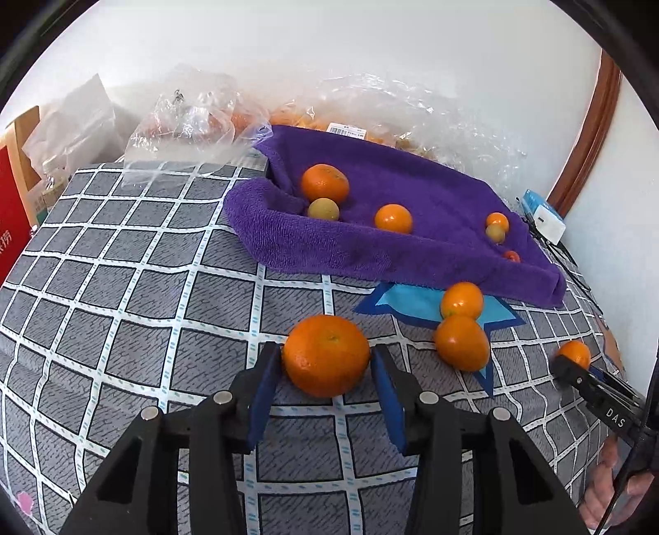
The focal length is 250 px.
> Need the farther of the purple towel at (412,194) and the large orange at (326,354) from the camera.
The purple towel is the farther one.
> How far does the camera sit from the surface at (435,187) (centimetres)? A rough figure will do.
31 centimetres, roughly.
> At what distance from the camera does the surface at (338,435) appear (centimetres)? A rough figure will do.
Close to 10 centimetres.
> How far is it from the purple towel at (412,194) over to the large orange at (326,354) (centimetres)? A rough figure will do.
Close to 25 centimetres.
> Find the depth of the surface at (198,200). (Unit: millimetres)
That's 188 millimetres.
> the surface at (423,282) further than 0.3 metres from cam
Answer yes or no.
no
